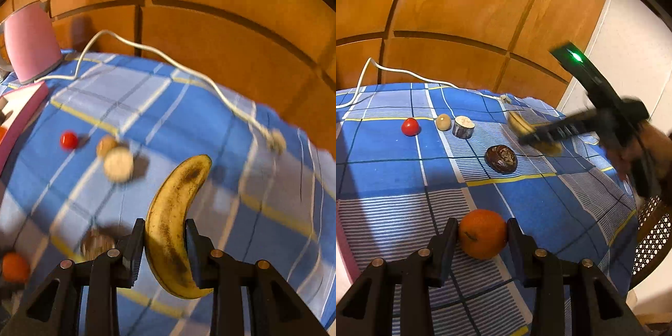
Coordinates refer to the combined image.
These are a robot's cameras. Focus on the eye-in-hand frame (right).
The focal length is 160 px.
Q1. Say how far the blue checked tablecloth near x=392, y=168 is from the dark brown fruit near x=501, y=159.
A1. 13 centimetres

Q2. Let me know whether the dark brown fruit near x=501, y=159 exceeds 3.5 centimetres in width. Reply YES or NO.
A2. YES

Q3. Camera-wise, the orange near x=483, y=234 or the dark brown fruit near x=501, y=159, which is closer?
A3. the orange

